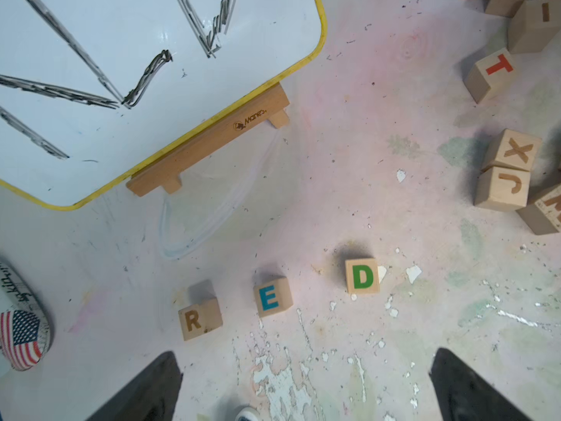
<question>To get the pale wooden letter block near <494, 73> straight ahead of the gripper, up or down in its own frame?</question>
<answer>up</answer>
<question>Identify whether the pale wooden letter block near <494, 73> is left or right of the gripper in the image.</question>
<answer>right</answer>
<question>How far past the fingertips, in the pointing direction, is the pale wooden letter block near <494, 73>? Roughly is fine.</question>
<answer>approx. 20 cm</answer>
